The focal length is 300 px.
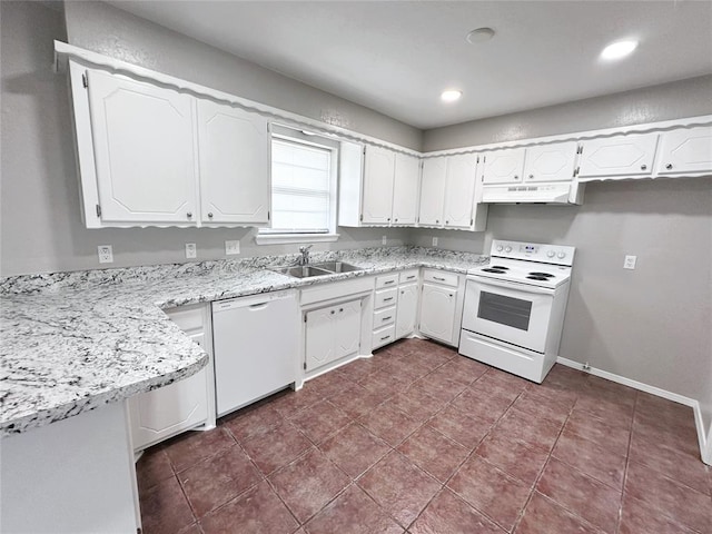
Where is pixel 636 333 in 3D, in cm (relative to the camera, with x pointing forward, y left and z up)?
(269, -250, -59)

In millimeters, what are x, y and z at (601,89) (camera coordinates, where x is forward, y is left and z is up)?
(2514, -2037, 1474)

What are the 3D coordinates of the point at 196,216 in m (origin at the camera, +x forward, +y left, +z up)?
(2.02, 1.07, 0.34)

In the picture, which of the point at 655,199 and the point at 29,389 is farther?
the point at 655,199

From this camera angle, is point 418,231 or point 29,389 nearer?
point 29,389

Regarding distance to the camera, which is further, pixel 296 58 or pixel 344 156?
pixel 344 156

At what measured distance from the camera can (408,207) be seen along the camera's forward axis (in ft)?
12.1

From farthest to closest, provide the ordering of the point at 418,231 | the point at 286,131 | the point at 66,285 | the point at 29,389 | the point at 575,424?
the point at 418,231 > the point at 286,131 > the point at 575,424 > the point at 66,285 > the point at 29,389

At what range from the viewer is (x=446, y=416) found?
2.25 m

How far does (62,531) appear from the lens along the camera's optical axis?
0.87 meters

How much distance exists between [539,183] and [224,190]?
2.81 m

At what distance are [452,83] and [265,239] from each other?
2075mm

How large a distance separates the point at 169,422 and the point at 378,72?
2868 millimetres

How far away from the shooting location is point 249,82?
7.68 feet

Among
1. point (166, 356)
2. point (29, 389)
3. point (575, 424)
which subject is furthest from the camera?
point (575, 424)

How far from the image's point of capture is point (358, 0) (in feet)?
5.28

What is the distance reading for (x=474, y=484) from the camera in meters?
1.69

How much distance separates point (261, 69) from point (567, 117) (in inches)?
108

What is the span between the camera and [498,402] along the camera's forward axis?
8.02ft

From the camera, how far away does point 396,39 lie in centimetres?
195

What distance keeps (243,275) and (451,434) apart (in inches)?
74.7

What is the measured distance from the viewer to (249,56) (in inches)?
88.3

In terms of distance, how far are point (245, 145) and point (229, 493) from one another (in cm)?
214
